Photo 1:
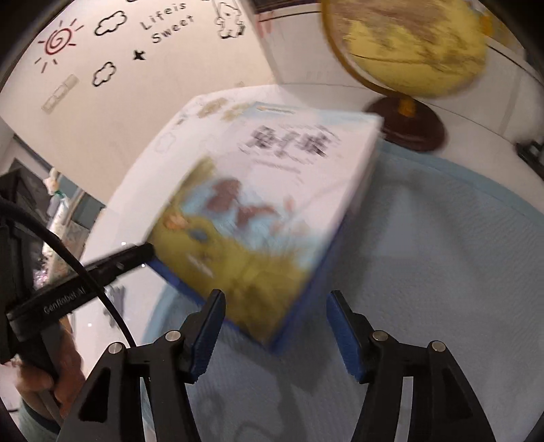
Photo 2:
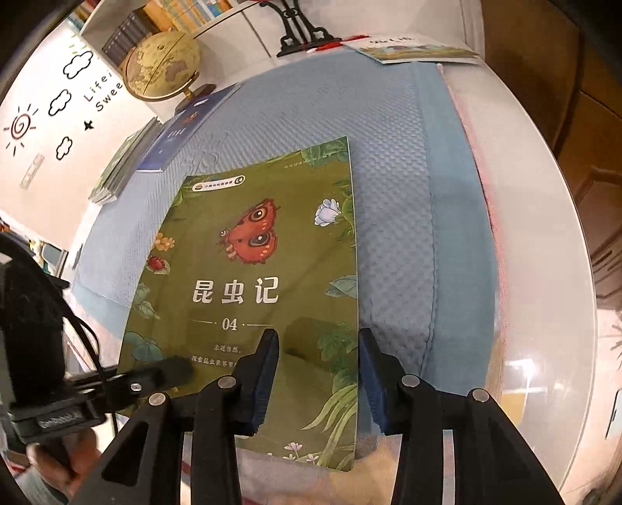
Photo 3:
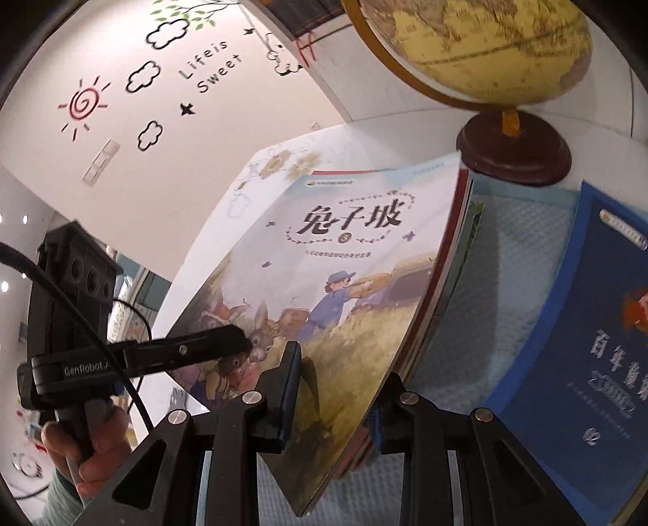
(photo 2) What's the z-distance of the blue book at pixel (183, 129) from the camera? 36.9 cm
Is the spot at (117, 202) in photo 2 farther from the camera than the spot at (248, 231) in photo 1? yes
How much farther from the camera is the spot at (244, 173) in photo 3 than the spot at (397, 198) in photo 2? 41.3 cm
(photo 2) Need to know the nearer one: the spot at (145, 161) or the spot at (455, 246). the spot at (455, 246)
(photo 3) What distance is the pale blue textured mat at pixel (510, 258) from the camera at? 15.2 cm
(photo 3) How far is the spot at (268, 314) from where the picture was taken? 16.6 cm
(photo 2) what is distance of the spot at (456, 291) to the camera 13.1 cm
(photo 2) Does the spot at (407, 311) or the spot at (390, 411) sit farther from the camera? the spot at (407, 311)
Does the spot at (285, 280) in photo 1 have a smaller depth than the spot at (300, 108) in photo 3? yes
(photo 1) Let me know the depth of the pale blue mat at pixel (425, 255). 15.0 cm
